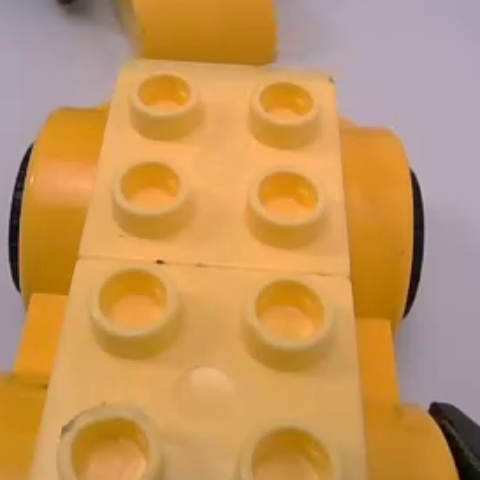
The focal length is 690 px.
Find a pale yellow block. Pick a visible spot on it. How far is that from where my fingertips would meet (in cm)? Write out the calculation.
Where the fingertips would meet: at (195, 450), depth ≈ 9.5 cm
Pale yellow block: at (201, 136), depth ≈ 9.0 cm
Ahead = object depth - fingertip depth = 9.0 - 9.5 = -0.5 cm
Right of the fingertips ≈ 0.1 cm
Down from the fingertips ≈ -4.3 cm
Total distance = √(ahead² + right² + down²) = √((-0.5)² + 0.1² + (-4.3)²) = 4.3 cm
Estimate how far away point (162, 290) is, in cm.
7.4
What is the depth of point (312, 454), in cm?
6.4
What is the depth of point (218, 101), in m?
0.094
